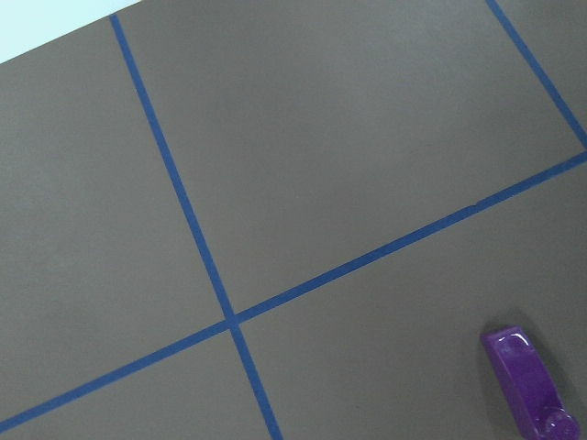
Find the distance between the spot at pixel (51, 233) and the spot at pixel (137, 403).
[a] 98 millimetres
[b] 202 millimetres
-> b
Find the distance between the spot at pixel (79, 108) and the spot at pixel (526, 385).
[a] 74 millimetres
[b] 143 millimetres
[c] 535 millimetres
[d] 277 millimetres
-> c
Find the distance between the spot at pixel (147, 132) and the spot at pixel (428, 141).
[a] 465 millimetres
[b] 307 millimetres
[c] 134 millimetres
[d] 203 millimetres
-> b
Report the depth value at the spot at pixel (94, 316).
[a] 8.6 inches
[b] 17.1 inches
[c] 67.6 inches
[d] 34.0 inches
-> b
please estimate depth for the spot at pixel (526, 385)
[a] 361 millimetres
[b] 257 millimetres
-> a
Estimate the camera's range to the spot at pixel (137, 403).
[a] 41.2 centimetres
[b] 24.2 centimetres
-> a
